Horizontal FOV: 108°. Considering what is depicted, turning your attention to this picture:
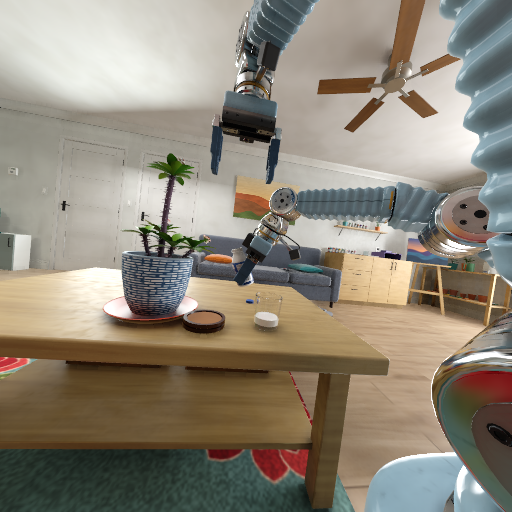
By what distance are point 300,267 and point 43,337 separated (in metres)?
2.439

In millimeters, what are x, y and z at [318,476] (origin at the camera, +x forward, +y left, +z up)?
(495, -169, -595)

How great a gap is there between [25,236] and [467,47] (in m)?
4.231

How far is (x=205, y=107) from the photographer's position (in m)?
2.296

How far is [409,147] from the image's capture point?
2.587m

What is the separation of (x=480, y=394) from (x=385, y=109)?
2851mm

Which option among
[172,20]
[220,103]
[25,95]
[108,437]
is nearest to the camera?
[108,437]

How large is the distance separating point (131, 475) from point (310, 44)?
2.638 m

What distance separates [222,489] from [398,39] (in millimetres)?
2391

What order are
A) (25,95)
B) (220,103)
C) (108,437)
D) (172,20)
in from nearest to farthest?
(108,437), (172,20), (220,103), (25,95)

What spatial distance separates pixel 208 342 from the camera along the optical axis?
1.366ft

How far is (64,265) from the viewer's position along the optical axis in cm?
287.0

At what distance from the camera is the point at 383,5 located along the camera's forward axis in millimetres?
1203

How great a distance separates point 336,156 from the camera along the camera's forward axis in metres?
3.035

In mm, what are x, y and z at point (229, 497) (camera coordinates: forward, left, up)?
(502, 73, -661)

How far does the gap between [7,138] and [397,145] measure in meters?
5.624

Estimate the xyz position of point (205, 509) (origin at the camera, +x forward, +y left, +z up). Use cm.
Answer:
(47.4, 13.1, -65.5)

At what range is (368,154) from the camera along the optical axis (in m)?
2.872

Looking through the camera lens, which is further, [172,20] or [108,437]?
[172,20]

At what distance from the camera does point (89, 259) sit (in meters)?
2.924

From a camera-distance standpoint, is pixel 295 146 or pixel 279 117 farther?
pixel 295 146

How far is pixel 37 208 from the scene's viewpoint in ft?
9.093

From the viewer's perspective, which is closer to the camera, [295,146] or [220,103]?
[220,103]
